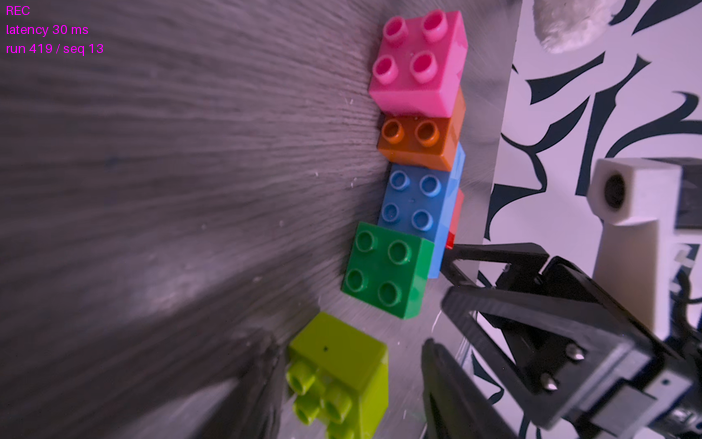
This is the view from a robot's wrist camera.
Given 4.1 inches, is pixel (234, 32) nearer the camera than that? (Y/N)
Y

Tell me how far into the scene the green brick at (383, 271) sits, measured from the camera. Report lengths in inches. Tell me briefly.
Estimated at 4.5 inches.

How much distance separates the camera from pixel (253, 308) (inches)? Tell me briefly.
The depth is 3.3 inches.

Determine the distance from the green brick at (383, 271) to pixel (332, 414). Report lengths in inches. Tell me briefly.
My estimate is 1.9 inches.

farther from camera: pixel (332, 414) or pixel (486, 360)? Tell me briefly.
Pixel (486, 360) lies farther out.

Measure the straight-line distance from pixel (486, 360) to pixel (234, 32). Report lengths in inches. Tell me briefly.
~6.8 inches

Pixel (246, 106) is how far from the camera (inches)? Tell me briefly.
Somewhere near 2.7 inches.

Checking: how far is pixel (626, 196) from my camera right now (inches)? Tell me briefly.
Roughly 5.6 inches.

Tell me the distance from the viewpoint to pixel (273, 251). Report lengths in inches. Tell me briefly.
About 3.4 inches from the camera.

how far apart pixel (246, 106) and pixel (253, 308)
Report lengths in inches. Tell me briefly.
My estimate is 2.1 inches.

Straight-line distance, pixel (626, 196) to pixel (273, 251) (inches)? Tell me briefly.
About 6.8 inches.

